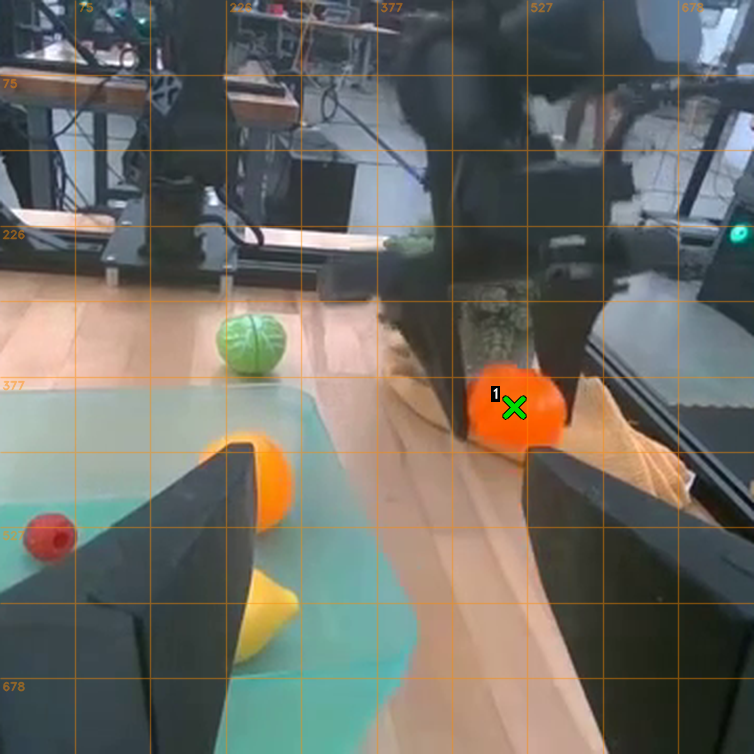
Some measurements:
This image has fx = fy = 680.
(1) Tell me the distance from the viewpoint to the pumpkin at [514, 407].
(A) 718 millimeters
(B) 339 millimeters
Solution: (B)
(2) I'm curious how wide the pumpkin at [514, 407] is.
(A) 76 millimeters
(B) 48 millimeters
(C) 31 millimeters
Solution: (B)
